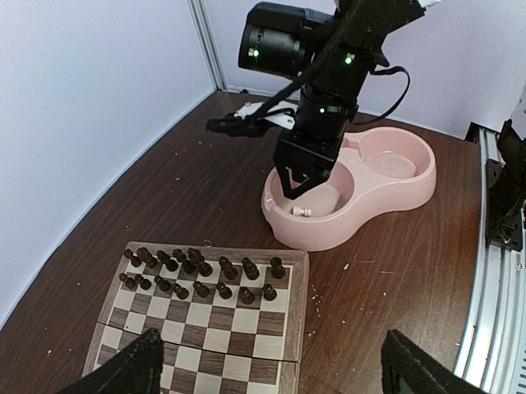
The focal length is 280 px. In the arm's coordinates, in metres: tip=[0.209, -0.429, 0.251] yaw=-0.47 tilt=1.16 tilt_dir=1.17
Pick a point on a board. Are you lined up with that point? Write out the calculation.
Board: at (225, 345)
Going straight down, the gripper lands at: (305, 388)
Error right in the picture: about -0.088 m
Error up in the picture: about 0.050 m
Picture right, in the arm's axes = (cos(yaw), sin(yaw)) = (cos(-0.47), sin(-0.47)) = (0.892, -0.453)
Picture up, in the arm's axes = (-sin(yaw), cos(yaw)) = (0.453, 0.892)
Move = error right * picture right + error up * picture up = -0.088 * (0.892, -0.453) + 0.050 * (0.453, 0.892) = (-0.056, 0.084) m
Goal = tip + move = (0.209, -0.429) + (-0.056, 0.084) = (0.153, -0.345) m
Distance to move = sqrt((-0.056)^2 + 0.084^2) = 0.101 m
Lined up (within 0.02 m)? 0.101 >= 0.02, so no
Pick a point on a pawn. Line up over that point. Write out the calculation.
Pawn: at (251, 270)
Going straight down, the gripper lands at: (305, 388)
Error right in the picture: about -0.055 m
Error up in the picture: about 0.136 m
Picture right, in the arm's axes = (cos(yaw), sin(yaw)) = (cos(-0.47), sin(-0.47)) = (0.892, -0.453)
Picture up, in the arm's axes = (-sin(yaw), cos(yaw)) = (0.453, 0.892)
Move = error right * picture right + error up * picture up = -0.055 * (0.892, -0.453) + 0.136 * (0.453, 0.892) = (0.013, 0.146) m
Goal = tip + move = (0.209, -0.429) + (0.013, 0.146) = (0.222, -0.283) m
Distance to move = sqrt(0.013^2 + 0.146^2) = 0.147 m
Lined up before moving (within 0.02 m)? 0.147 >= 0.02, so no
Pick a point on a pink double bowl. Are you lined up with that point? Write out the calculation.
Pink double bowl: at (355, 190)
Going straight down, the gripper lands at: (305, 388)
Error right in the picture: about 0.087 m
Error up in the picture: about 0.241 m
Picture right, in the arm's axes = (cos(yaw), sin(yaw)) = (cos(-0.47), sin(-0.47)) = (0.892, -0.453)
Picture up, in the arm's axes = (-sin(yaw), cos(yaw)) = (0.453, 0.892)
Move = error right * picture right + error up * picture up = 0.087 * (0.892, -0.453) + 0.241 * (0.453, 0.892) = (0.187, 0.176) m
Goal = tip + move = (0.209, -0.429) + (0.187, 0.176) = (0.396, -0.253) m
Distance to move = sqrt(0.187^2 + 0.176^2) = 0.257 m
Lined up (within 0.02 m)? 0.257 >= 0.02, so no
